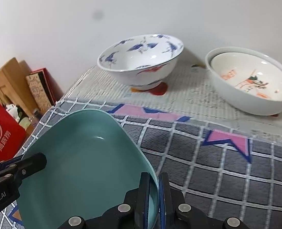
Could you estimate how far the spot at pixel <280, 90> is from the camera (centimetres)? About 23.2 centimetres from the camera.
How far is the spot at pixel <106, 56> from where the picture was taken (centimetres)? Roughly 34.6 centimetres.
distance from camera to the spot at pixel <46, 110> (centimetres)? Roughly 70.9 centimetres from the viewpoint.
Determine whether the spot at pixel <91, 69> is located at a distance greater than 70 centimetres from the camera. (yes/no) No
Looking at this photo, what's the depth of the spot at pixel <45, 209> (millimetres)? Close to 126 millimetres.
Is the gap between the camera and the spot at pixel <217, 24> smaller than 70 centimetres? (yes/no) Yes
